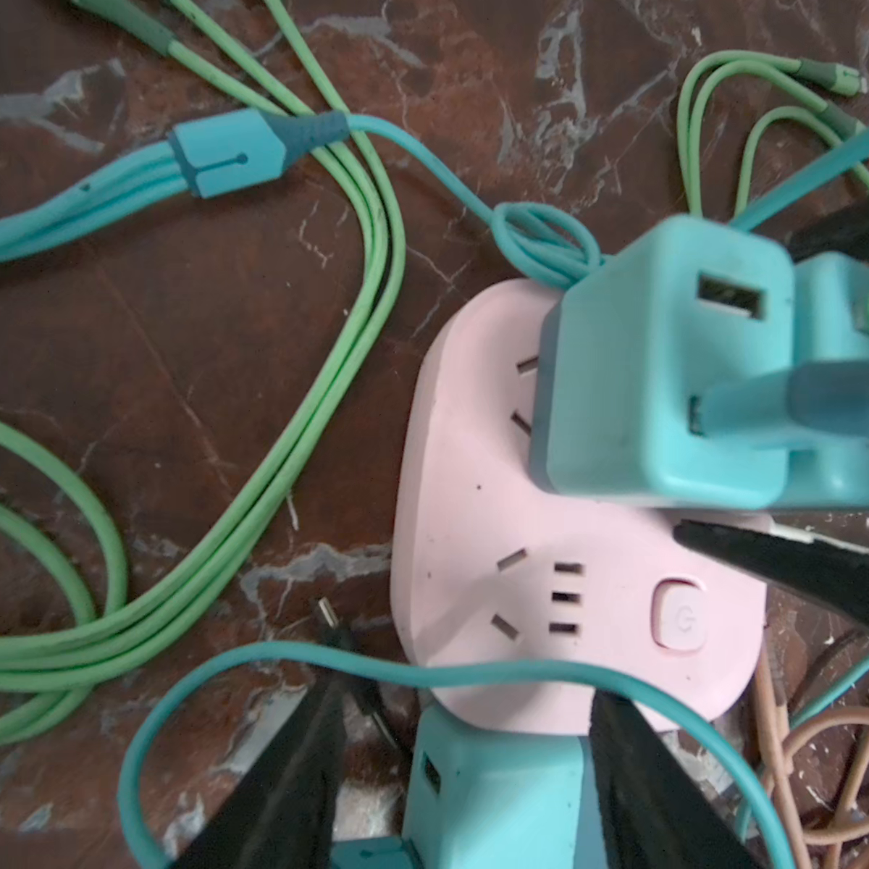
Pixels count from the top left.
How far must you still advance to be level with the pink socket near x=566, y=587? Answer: roughly 0.023 m
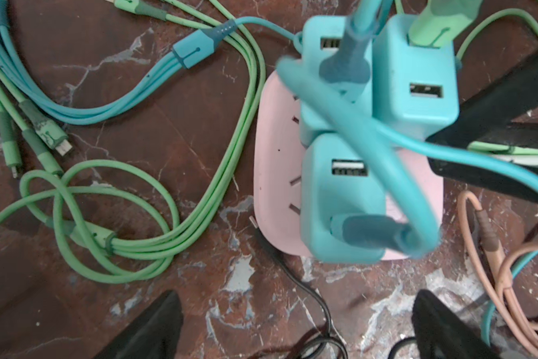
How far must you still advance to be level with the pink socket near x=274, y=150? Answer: roughly 0.062 m
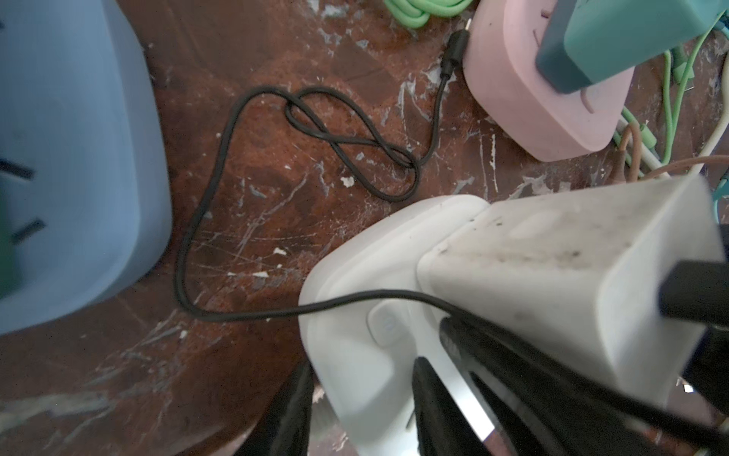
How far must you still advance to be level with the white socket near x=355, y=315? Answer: roughly 0.006 m
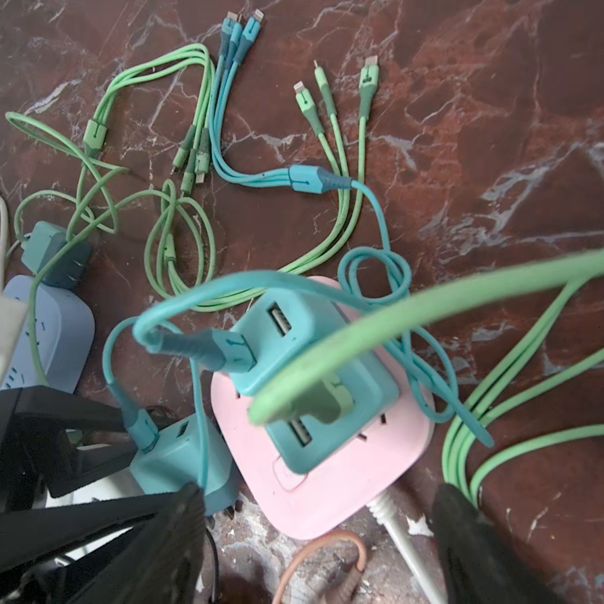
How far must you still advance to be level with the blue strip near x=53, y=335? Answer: roughly 0.163 m
